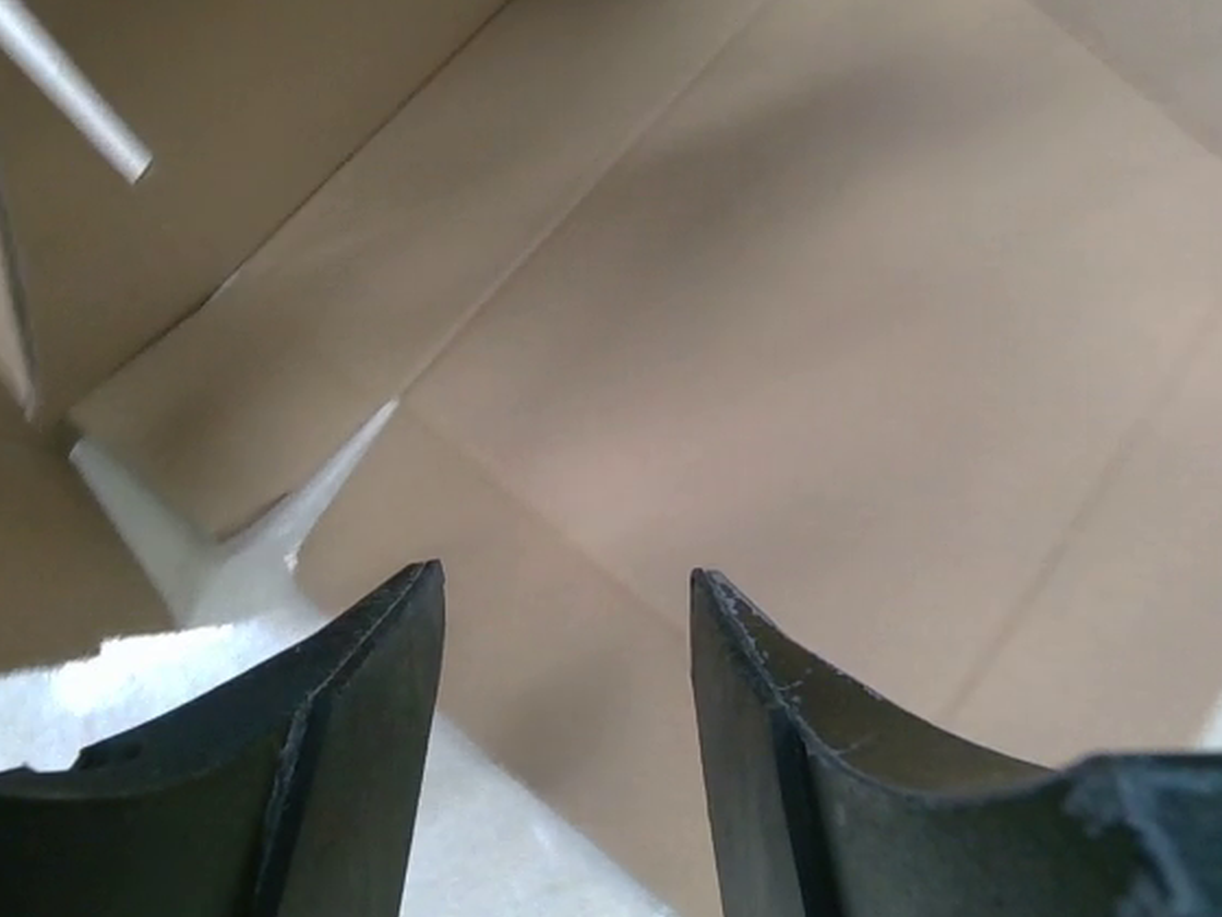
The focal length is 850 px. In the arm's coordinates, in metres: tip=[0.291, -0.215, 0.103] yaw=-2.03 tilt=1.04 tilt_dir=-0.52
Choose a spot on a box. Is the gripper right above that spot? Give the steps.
Box: at (745, 245)
Where the gripper would land: (545, 598)
Gap right in the image ≈ 0.059 m
Gap up in the image ≈ 0.106 m
Image right, in the arm's axes = (cos(yaw), sin(yaw)) = (cos(-2.03), sin(-2.03)) = (-0.443, -0.896)
Image up, in the arm's axes = (-sin(yaw), cos(yaw)) = (0.896, -0.443)
Move = gap right * image right + gap up * image up = 0.059 * (-0.443, -0.896) + 0.106 * (0.896, -0.443) = (0.069, -0.100) m
Target = tip + move = (0.291, -0.215) + (0.069, -0.100) = (0.360, -0.315) m
Distance to move = sqrt(0.069^2 + (-0.100)^2) = 0.121 m
Lined up (within 0.02 m)? 0.121 >= 0.02, so no
